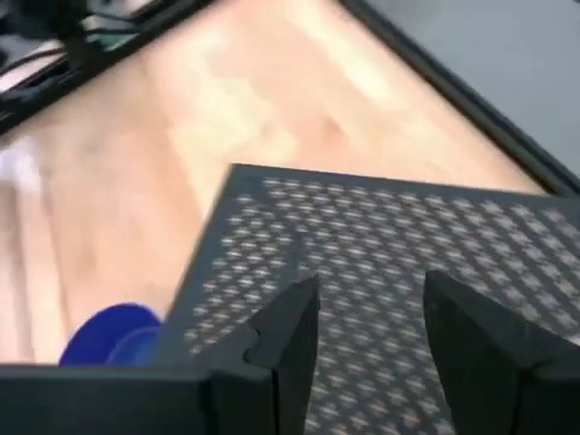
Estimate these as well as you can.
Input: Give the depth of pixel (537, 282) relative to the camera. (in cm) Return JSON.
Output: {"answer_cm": 19.8}
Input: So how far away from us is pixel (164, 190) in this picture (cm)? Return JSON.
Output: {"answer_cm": 51.7}
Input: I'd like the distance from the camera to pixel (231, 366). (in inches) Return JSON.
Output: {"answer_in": 2.3}
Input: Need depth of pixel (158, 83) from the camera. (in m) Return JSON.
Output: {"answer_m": 0.629}
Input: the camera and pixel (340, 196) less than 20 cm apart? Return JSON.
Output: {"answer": false}
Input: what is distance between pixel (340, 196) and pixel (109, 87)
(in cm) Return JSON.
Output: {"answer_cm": 55.3}
